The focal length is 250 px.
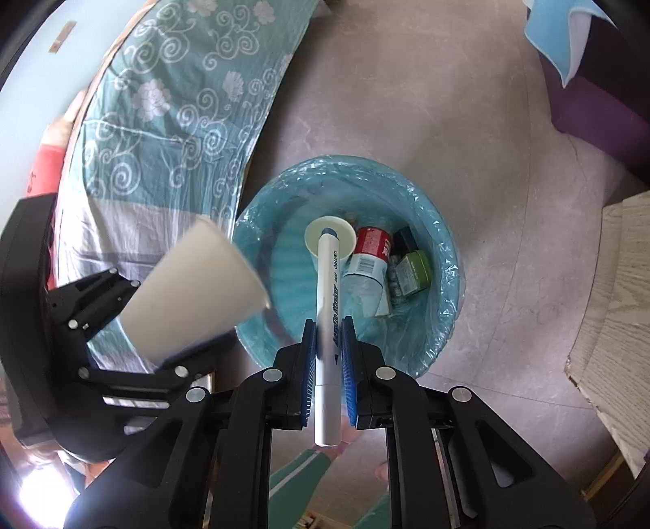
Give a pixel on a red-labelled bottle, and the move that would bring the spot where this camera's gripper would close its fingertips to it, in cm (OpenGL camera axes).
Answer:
(367,261), offset (5.4, 4.2, -21.6)

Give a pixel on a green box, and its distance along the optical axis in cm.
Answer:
[415, 271], 34.3 cm

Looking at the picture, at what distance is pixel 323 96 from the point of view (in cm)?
49.7

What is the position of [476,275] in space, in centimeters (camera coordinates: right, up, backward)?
(26.6, -1.8, -39.0)

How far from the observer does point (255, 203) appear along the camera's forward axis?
0.250 meters

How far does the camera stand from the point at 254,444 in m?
0.049

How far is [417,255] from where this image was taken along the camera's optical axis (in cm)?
34.4

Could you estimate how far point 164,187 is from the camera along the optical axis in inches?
12.11

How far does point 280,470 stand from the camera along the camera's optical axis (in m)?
0.337

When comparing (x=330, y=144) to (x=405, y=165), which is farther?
(x=330, y=144)

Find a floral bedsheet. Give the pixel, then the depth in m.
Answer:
(170, 114), 0.264 m

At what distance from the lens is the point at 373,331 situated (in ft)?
1.153

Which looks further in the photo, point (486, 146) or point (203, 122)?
point (486, 146)

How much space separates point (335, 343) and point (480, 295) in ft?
1.264

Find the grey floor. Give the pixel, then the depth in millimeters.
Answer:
(405, 102), 421 millimeters

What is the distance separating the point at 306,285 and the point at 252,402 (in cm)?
31.0

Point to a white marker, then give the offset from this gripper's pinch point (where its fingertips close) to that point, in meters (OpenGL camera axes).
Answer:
(326,309), offset (-0.002, 0.015, 0.008)

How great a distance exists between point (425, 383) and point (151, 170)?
610 millimetres

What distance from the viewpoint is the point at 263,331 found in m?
0.281

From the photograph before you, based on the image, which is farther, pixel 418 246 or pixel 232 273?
pixel 418 246

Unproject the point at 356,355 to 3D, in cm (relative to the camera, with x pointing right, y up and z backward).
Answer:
(1.1, -3.4, -9.0)

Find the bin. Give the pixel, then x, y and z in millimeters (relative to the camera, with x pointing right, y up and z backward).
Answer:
(443, 326), at (93, -49, -181)

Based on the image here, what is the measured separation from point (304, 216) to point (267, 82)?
0.329 meters
